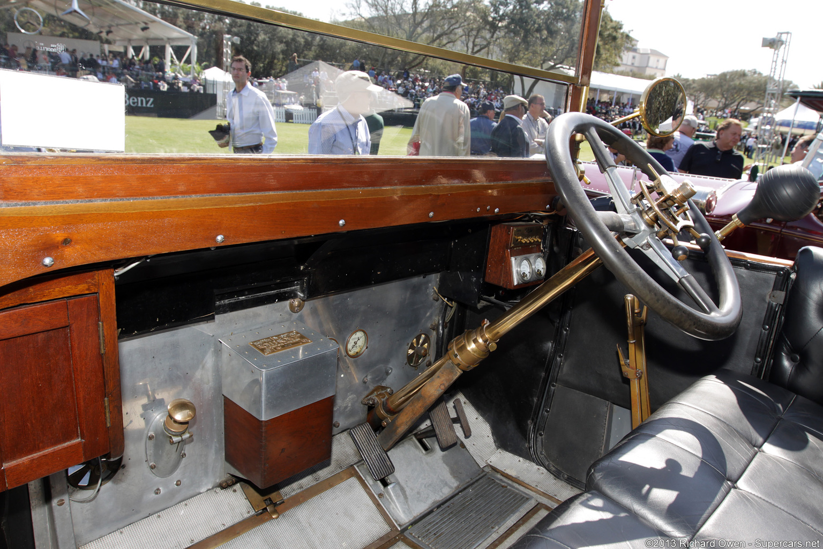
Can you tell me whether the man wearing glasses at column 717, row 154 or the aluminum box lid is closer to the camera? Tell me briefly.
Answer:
The aluminum box lid.
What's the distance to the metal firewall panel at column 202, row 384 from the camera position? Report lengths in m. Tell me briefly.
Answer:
It's about 1.60 m away.
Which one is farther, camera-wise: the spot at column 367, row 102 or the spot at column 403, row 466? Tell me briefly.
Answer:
Looks like the spot at column 403, row 466.
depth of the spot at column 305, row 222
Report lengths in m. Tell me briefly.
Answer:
Around 1.31 m.
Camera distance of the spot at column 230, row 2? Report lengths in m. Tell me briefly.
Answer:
I'd estimate 1.22 m.
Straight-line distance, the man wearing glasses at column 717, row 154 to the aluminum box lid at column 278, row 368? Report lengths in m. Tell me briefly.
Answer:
Estimated: 3.69 m.
